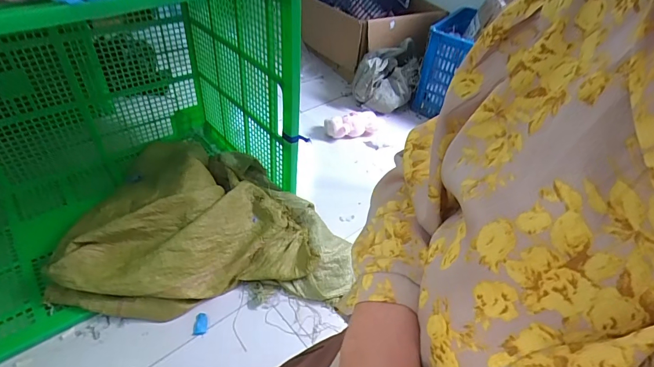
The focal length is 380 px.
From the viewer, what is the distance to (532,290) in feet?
0.618

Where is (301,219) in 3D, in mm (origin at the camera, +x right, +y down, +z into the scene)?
(-74, 102, 1097)

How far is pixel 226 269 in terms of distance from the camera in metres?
0.959

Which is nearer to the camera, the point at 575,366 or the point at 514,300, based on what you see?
the point at 575,366

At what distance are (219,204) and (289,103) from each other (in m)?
0.315

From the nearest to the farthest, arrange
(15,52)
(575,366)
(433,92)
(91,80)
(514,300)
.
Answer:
(575,366)
(514,300)
(15,52)
(91,80)
(433,92)

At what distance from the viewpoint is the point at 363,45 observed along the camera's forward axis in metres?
1.992

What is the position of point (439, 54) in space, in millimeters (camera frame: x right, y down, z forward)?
(436, -504, 1489)

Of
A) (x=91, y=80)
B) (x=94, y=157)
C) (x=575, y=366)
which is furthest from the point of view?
(x=94, y=157)

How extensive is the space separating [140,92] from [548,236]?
4.237ft

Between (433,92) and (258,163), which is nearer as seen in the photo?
(258,163)

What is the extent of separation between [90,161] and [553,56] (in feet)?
4.406

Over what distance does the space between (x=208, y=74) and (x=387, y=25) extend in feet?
2.532

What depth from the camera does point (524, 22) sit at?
9.52 inches

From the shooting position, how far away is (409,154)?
1.134 feet

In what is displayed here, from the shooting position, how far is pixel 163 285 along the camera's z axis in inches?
34.55

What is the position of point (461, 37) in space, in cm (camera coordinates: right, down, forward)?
(53.8, -58.4, 152.9)

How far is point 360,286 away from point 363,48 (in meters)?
1.910

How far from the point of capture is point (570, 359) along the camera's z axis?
169mm

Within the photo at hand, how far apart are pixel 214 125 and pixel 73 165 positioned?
0.461m

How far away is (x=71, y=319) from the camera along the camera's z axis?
87.4 cm

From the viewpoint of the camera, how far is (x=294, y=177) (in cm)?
112.3

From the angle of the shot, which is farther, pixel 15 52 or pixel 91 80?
pixel 91 80
